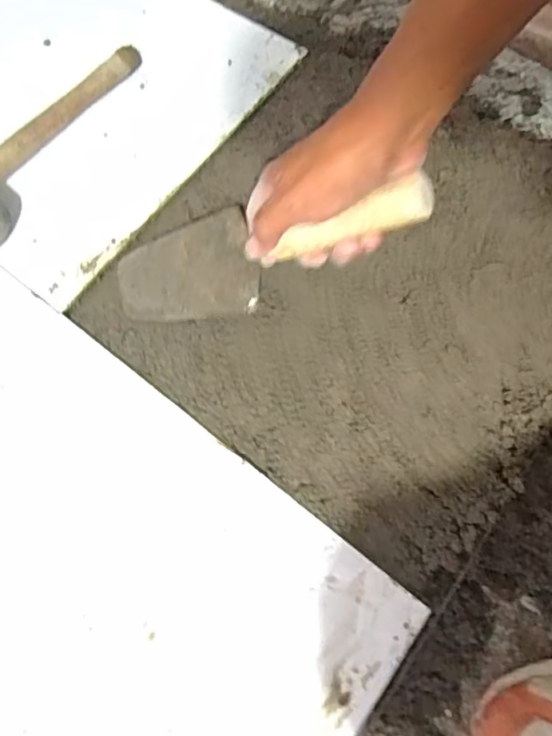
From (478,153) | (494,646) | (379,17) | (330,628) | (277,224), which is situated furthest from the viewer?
(379,17)

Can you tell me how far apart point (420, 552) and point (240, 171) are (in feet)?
1.28

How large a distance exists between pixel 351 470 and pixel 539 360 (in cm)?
19.0

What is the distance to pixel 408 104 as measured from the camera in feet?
1.06

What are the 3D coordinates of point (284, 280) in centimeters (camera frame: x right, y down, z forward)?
(0.8, -8.3, 53.4)

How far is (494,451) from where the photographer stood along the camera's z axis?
48.8cm

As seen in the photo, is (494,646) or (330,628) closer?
(330,628)

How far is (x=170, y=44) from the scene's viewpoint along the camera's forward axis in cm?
61.5

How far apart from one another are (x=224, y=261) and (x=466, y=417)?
0.24 m

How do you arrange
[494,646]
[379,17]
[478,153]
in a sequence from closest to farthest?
[494,646]
[478,153]
[379,17]

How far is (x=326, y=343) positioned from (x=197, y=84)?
33.7 centimetres

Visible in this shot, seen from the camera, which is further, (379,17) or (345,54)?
(379,17)

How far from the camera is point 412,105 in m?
0.32

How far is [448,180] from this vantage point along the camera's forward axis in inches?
22.14

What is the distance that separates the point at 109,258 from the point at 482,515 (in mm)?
400

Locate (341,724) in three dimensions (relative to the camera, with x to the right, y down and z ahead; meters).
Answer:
(0.045, 0.250, 0.435)

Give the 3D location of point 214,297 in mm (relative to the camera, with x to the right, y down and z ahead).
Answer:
(-54, -62, 495)

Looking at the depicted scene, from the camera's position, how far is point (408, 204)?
36.6 cm

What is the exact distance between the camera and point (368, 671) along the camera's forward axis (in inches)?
17.41

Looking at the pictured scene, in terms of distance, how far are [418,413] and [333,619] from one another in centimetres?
17.6

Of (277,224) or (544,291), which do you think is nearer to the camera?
(277,224)

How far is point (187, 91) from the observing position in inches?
24.09

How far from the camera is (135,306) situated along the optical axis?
520 mm
